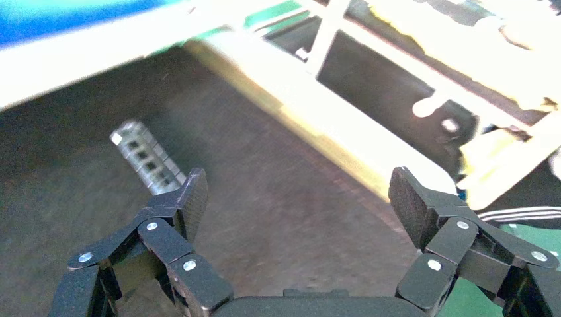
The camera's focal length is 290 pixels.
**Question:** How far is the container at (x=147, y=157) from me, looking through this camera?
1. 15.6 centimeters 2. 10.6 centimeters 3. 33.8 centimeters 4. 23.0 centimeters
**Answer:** 3

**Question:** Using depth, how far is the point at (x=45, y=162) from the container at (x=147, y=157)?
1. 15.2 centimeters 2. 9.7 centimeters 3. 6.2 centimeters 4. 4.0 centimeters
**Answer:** 2

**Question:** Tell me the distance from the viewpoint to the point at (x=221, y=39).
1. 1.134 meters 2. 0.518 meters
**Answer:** 2

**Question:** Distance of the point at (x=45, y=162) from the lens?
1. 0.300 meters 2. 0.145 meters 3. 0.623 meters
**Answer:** 1

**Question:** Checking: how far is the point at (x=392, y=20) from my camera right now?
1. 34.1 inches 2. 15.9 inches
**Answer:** 1

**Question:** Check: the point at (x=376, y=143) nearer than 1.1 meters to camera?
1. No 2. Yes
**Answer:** 2

